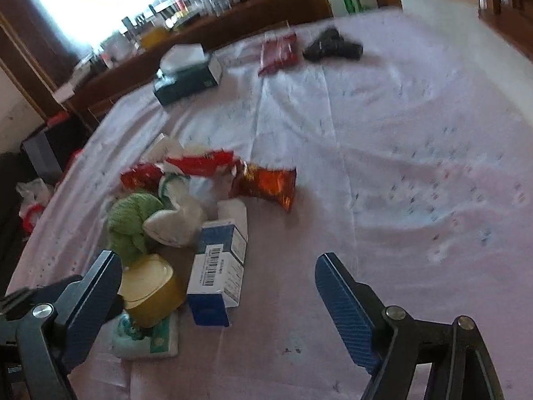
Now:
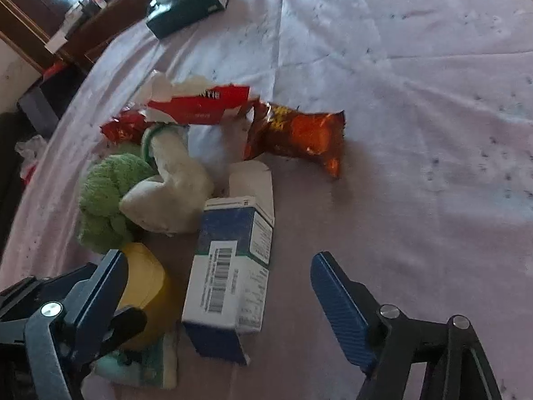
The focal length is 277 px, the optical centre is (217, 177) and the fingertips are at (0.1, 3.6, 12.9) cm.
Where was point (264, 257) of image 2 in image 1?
[240, 258]
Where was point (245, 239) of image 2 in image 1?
[228, 243]
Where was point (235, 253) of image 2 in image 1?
[222, 250]
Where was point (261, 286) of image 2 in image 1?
[238, 275]
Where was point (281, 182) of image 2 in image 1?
[252, 214]
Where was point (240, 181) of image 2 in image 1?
[225, 212]
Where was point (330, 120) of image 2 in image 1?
[285, 174]
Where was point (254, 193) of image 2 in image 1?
[234, 218]
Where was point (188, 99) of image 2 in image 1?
[193, 158]
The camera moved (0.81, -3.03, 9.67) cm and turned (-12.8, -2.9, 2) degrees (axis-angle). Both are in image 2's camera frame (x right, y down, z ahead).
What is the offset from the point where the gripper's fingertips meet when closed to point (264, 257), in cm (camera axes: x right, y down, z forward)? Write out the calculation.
Same point in image 1: (240, 258)
Lens distortion: small
Without the rotation = (240, 258) rotated by (12.8, 2.9, -2) degrees = (255, 193)
Shift in y = 193 − 257 = -64 px
Pixels from centre = 193 − 177 = 16 px
Depth = (focal length × move down − pixels from centre × move ahead) ÷ shift = (277 × (-3.03) − 16 × 9.67) ÷ (-64) = (-839.31 − 154.72) ÷ (-64) = -994.03 ÷ (-64) = 15.5 cm
Right of the camera ≈ 2.8 cm
Down from the camera ≈ 4.6 cm
Offset = (right, down, depth) − fingertips = (2.8, 4.6, 15.5) − (0.1, 3.6, 12.9) = (2.7, 1.0, 2.6) cm
Between the fingers? no
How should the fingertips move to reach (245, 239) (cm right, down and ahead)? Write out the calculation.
Same point in image 1: (228, 243)
Lens distortion: small
Without the rotation = (228, 243) rotated by (12.8, 2.9, -2) degrees = (243, 179)
Shift in y = 179 − 239 = -60 px
Pixels from centre = 179 − 177 = 2 px
Depth = (focal length × move down − pixels from centre × move ahead) ÷ shift = (277 × (-3.03) − 2 × 9.67) ÷ (-60) = (-839.31 − 19.34) ÷ (-60) = -858.65 ÷ (-60) = 14.3 cm
Right of the camera = (x − centre x) × depth ÷ focal length = (245 − 217) × 14.3 ÷ 277 = 1.4 cm
Down from the camera = (y − centre y) × depth ÷ focal length = (239 − 177) × 14.3 ÷ 277 = 3.2 cm
Offset = (right, down, depth) − fingertips = (1.4, 3.2, 14.3) − (0.1, 3.6, 12.9) = (1.3, -0.4, 1.4) cm
Between the fingers? maybe
